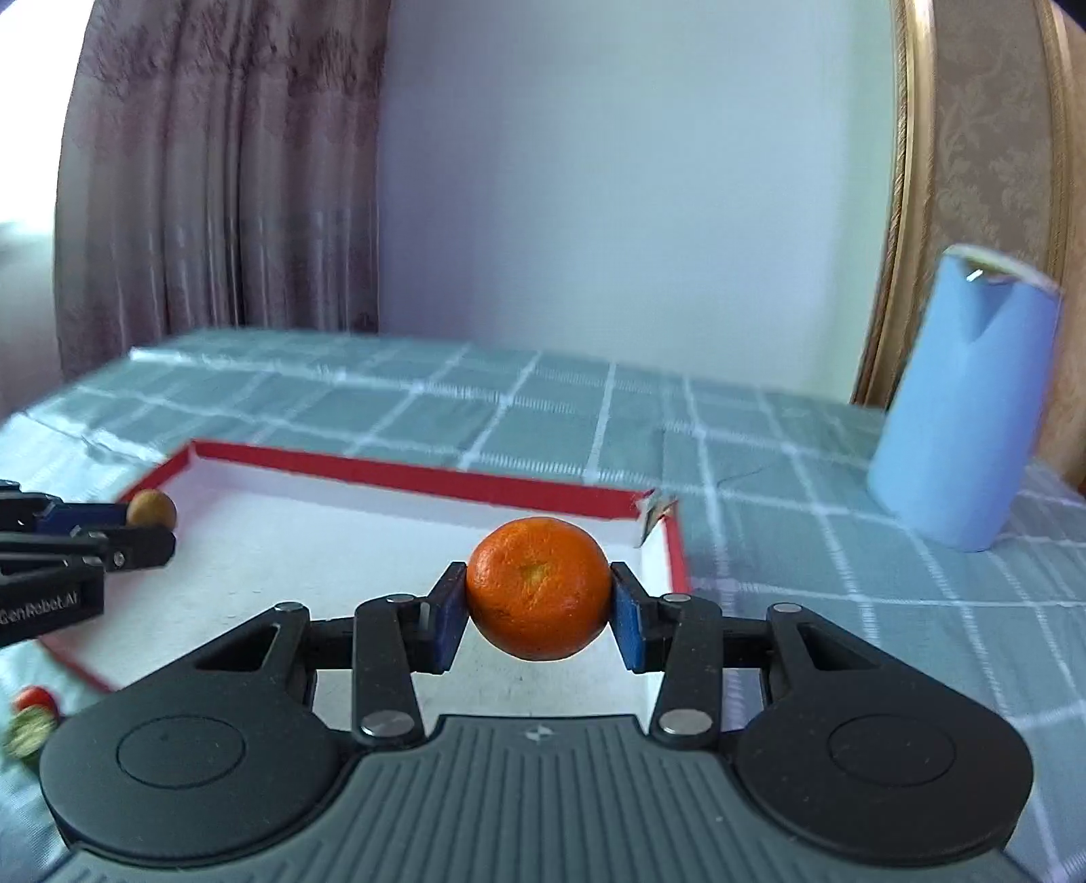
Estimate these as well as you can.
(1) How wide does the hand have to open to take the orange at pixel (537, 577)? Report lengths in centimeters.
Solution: Width-wise, the orange at pixel (537, 577) comes in at 3.6 cm.
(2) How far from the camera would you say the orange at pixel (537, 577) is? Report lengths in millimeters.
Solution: Looking through the camera, the orange at pixel (537, 577) is about 120 mm away.
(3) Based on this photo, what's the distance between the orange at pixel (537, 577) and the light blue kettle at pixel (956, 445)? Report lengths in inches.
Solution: The real-world distance between the orange at pixel (537, 577) and the light blue kettle at pixel (956, 445) is approximately 14.7 in.
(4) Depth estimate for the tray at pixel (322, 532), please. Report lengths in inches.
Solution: Relative to the camera, the tray at pixel (322, 532) sits at a depth of 11.0 in.
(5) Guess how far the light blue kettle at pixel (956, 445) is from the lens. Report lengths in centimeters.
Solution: The range from the camera to the light blue kettle at pixel (956, 445) is 29.6 cm.
